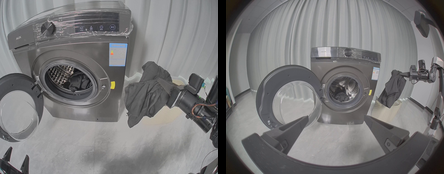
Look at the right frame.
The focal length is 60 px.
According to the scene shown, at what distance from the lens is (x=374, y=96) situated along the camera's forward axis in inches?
45.58

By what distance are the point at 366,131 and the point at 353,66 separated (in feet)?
2.554

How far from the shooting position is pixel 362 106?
1.849 feet

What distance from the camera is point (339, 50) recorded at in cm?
40.6

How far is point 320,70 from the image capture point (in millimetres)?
470

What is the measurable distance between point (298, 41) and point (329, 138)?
1497 mm

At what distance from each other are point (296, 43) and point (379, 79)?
1.721 meters

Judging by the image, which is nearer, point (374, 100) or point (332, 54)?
point (332, 54)

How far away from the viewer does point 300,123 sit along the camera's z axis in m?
0.070

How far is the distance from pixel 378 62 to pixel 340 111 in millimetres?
590

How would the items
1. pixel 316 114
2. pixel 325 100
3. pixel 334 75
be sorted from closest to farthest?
pixel 316 114
pixel 334 75
pixel 325 100

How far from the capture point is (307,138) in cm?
47.6

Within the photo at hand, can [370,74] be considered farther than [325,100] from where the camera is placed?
No

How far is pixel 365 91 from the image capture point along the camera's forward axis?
20.33 inches

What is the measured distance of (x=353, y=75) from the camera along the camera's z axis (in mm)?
476

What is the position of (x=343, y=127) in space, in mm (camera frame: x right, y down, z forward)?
(114, 520, 661)

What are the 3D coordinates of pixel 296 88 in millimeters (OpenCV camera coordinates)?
(-217, 9, 294)

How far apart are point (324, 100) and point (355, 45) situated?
38.31 inches

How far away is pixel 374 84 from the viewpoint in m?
0.479

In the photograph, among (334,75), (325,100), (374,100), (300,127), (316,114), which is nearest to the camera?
(300,127)

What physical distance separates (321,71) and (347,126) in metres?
0.726

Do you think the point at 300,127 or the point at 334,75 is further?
the point at 334,75

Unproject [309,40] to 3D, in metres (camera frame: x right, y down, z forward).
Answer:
(-0.430, -0.781, 0.781)
